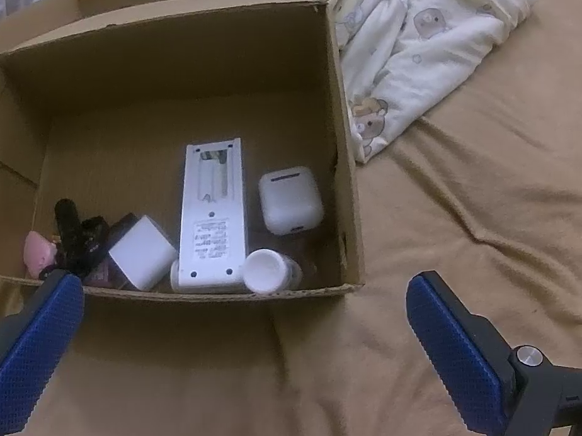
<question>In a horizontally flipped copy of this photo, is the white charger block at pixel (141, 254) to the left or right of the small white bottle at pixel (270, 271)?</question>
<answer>Right.</answer>
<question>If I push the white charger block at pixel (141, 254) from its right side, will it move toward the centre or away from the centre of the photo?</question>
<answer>Away from the centre.</answer>
